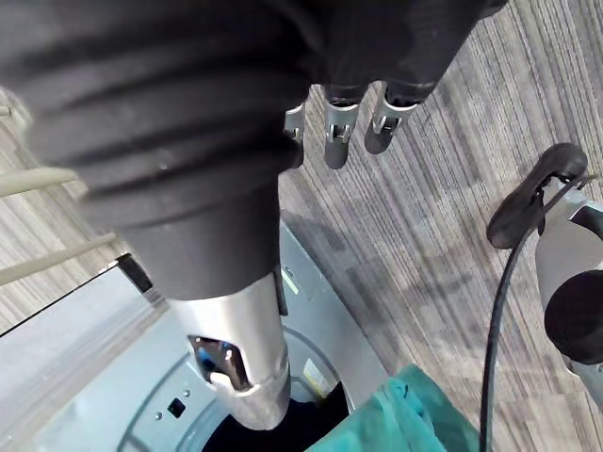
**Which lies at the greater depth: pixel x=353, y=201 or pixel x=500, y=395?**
pixel x=500, y=395

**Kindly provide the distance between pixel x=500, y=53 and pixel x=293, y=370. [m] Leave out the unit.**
0.565

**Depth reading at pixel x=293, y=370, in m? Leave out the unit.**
0.438

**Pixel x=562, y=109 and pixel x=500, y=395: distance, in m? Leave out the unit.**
0.625

